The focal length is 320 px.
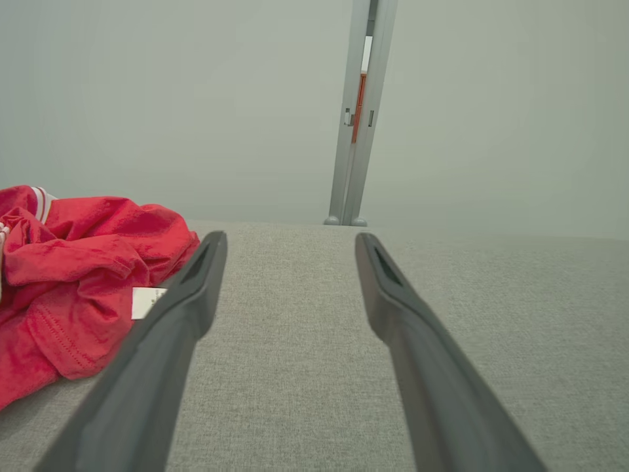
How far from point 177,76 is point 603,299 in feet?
2.556

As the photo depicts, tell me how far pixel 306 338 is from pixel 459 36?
69.4 cm

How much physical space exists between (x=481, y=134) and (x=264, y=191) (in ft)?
1.711

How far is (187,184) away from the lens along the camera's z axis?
0.748 meters

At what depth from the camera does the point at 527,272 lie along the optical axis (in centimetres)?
42.3

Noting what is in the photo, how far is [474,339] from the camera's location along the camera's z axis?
30.9cm

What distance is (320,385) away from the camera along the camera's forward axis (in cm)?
25.0

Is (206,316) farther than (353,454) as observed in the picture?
No

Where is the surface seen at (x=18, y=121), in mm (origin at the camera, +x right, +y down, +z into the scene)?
(-672, -260, 628)

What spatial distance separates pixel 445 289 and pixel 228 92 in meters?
0.572

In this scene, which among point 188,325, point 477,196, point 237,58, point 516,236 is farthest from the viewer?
point 477,196

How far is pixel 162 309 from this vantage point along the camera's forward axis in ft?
0.240

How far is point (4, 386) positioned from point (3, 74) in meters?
0.755

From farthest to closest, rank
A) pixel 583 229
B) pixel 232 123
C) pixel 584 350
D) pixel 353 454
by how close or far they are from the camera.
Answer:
pixel 583 229, pixel 232 123, pixel 584 350, pixel 353 454

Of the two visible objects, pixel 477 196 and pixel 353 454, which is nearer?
pixel 353 454

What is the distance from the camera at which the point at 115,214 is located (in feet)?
0.942

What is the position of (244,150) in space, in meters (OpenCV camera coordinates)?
(-0.162, -0.200, 0.725)

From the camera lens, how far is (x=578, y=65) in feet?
2.346

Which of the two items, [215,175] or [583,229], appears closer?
[215,175]

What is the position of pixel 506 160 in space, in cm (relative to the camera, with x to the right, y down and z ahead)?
(45.7, -18.3, 80.7)

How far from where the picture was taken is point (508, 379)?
0.902 ft

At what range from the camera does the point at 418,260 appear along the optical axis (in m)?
0.423

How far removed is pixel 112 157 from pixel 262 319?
2.094 feet
